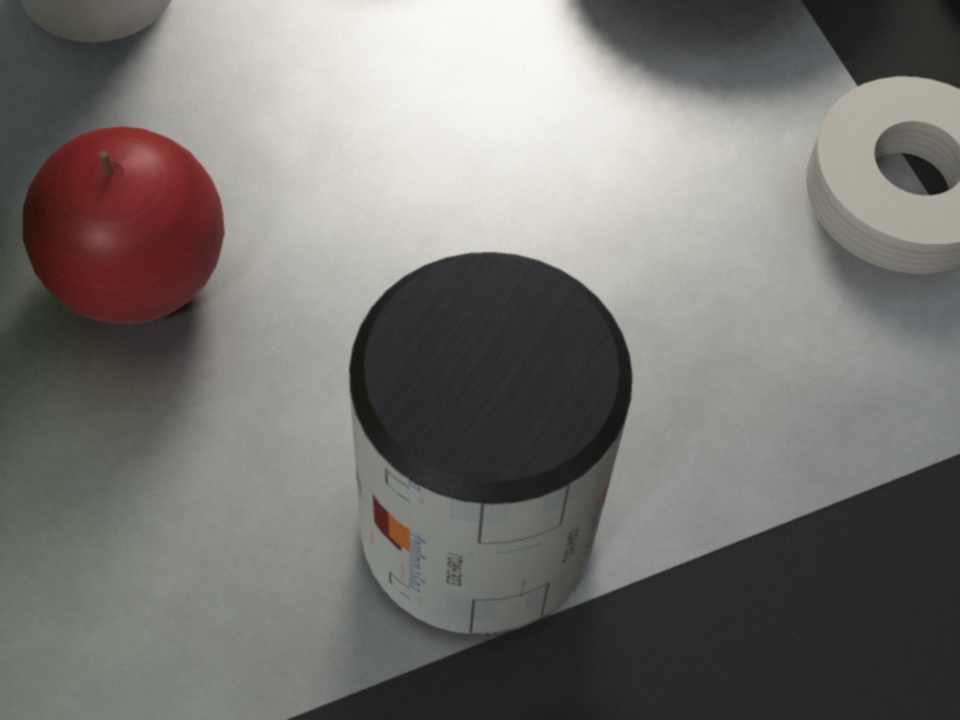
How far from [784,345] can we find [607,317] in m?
0.142

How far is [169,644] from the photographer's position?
0.488m

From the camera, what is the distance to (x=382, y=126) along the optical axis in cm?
58.4

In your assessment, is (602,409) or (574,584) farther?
(574,584)

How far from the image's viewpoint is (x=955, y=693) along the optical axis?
49.0cm

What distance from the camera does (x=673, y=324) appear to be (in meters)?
0.548

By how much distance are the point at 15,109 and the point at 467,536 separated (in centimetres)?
26.9

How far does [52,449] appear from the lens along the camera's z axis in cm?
51.8

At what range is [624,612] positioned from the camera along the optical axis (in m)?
0.499

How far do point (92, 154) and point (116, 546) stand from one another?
123 millimetres

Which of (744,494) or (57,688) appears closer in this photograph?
(57,688)

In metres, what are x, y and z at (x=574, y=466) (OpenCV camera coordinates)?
(0.024, 0.027, 0.402)

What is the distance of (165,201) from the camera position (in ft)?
1.638

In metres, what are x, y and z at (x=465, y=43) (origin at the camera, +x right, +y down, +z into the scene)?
(-0.005, -0.119, 0.604)

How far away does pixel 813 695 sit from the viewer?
19.22 inches

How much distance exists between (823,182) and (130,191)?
9.32 inches
